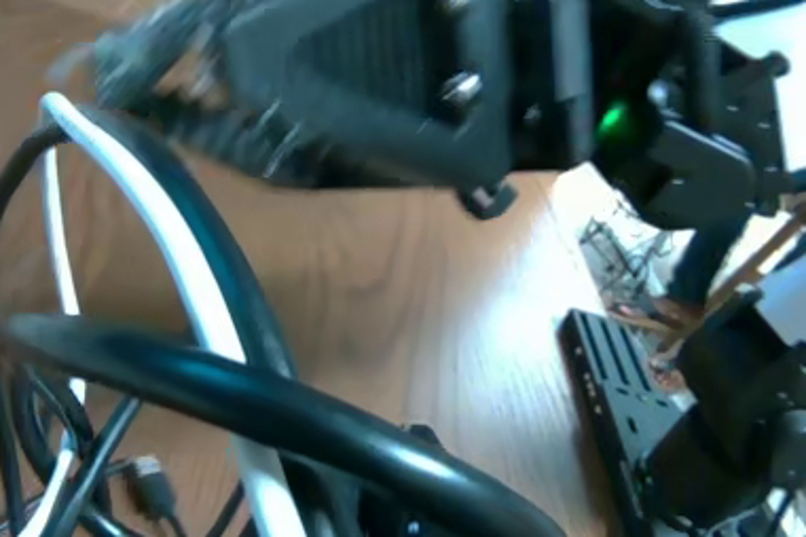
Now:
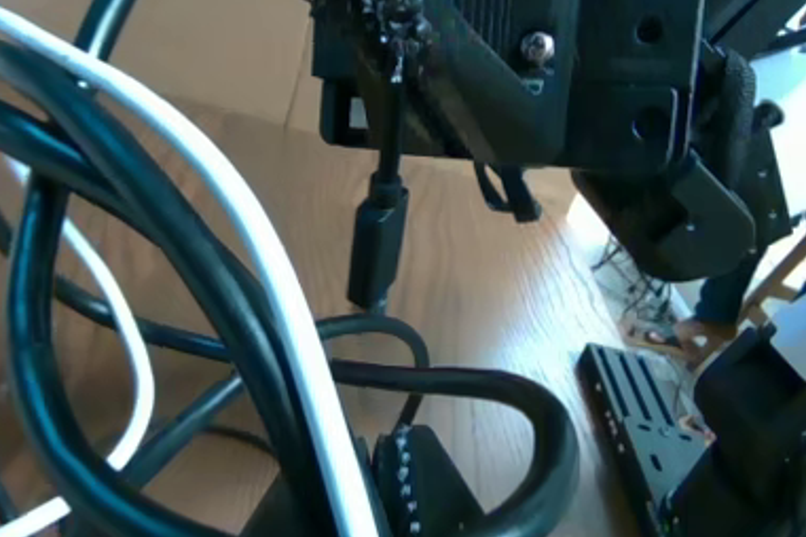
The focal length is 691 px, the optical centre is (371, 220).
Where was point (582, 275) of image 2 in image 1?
[568, 246]
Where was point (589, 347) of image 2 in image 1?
[572, 312]
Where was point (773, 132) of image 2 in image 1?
[777, 81]
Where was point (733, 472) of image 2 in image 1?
[709, 432]
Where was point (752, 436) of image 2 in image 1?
[730, 398]
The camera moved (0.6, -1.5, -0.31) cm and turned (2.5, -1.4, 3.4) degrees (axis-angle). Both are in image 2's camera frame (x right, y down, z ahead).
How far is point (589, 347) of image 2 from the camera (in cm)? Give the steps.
Same point in image 1: (572, 312)
Lens distortion: small
Without the rotation = (572, 312) rotated by (-2.5, 1.4, -3.4) degrees = (598, 331)
Parallax in y = 331 - 347 = -16 px
Pixels from centre = 331 - 220 = 111 px
Depth = (focal length · move down - pixels from centre · move ahead) / parallax = (691 · (-1.5) - 111 · (-0.31)) / (-16) = (-1036.5 - (-34.41)) / (-16) = -1002.09 / (-16) = 62.6 cm
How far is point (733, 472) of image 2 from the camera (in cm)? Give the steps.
Same point in image 1: (709, 432)
Lens distortion: small
Without the rotation = (709, 432) rotated by (-2.5, 1.4, -3.4) degrees = (748, 447)
Parallax in y = 447 - 472 = -25 px
Pixels from centre = 447 - 220 = 227 px
Depth = (focal length · move down - pixels from centre · move ahead) / parallax = (691 · (-1.5) - 227 · (-0.31)) / (-25) = (-1036.5 - (-70.37)) / (-25) = -966.13 / (-25) = 38.6 cm
